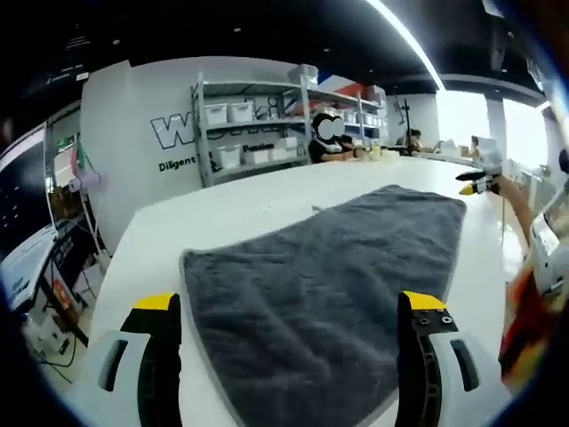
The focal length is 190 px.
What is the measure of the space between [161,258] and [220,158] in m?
2.06

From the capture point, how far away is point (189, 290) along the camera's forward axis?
219 mm

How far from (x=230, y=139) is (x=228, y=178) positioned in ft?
1.98

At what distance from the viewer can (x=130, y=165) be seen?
1.75m

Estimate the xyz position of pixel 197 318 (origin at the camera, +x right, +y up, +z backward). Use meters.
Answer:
(-0.107, -0.125, -0.180)

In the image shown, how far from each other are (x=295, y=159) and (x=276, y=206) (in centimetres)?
215.0

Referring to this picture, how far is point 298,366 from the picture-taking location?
123 millimetres

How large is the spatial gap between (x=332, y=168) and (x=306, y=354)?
3.532 ft

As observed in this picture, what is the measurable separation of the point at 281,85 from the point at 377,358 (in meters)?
2.91

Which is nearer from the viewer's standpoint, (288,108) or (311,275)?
(311,275)

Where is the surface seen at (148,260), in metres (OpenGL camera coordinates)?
(-0.297, -0.100, -0.314)

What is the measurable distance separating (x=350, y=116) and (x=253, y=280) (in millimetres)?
3849

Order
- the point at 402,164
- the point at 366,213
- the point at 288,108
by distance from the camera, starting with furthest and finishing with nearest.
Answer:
1. the point at 288,108
2. the point at 402,164
3. the point at 366,213

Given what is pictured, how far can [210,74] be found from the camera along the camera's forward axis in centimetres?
208.3

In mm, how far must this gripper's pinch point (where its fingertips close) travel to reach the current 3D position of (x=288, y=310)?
88

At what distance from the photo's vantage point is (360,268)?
0.24m

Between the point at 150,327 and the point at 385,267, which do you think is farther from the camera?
the point at 385,267

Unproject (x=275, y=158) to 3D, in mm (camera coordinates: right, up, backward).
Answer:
(-175, 745, -2505)

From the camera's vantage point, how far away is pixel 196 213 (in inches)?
22.68

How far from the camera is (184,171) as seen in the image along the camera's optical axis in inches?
90.10

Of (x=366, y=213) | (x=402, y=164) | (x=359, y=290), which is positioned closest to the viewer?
(x=359, y=290)

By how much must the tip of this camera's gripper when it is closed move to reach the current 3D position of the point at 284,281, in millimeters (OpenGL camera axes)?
(-1, -39, -113)

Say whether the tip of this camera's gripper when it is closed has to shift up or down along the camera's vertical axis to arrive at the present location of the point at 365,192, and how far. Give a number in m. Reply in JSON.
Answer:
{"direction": "up", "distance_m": 0.119}

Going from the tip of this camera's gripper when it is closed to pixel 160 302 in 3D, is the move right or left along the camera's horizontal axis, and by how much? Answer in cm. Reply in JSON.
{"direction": "left", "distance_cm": 7.2}

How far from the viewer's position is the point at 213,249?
32.1cm

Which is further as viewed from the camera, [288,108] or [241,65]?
[288,108]

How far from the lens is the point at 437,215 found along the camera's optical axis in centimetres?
35.6
